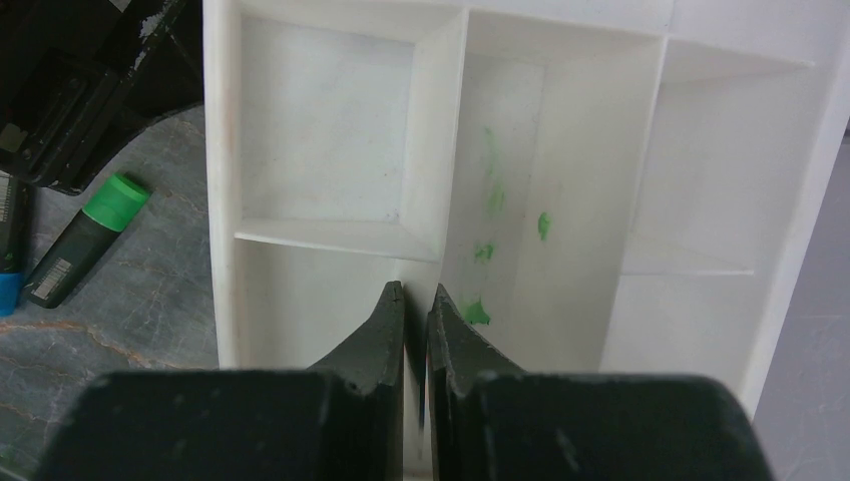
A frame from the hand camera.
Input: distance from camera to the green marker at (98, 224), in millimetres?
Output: 291
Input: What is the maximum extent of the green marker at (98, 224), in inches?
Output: 4.2
